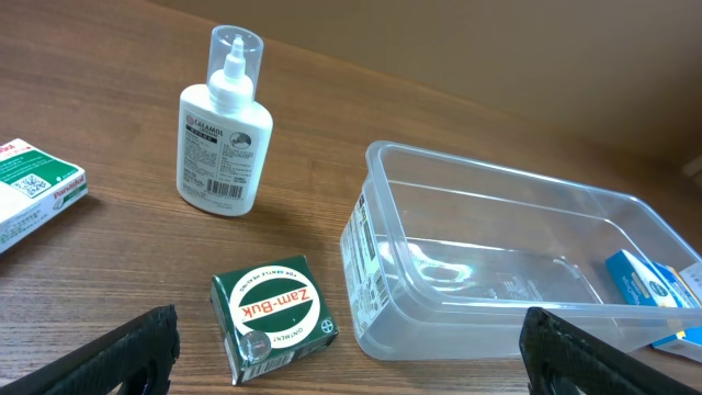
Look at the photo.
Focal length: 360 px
**What depth would a depth sensor at the camera report for the spot at x=652, y=41?
Options: 24.2in | 14.5in**
24.2in

**what is distance between the spot at x=398, y=139 and the spot at x=328, y=286
Options: 6.9in | 10.2in**
10.2in

**Is the spot at x=495, y=196 less than 20in away from where the picture was taken?
Options: No | Yes**
Yes

**From the camera's point of view, which is nearer: the spot at x=328, y=286 or the spot at x=457, y=254?
Options: the spot at x=328, y=286 | the spot at x=457, y=254**
the spot at x=328, y=286

**Is the separation between the spot at x=160, y=96 and the camera under 8in?
Options: Yes | No**
No

**How far off is the spot at x=398, y=139 from whoever took this picture?
Options: 7.9in | 28.7in | 12.1in | 18.6in**
18.6in

**Calculate the distance from the spot at x=457, y=254 to the spot at x=495, y=196.
Options: 2.8in | 4.4in**
2.8in

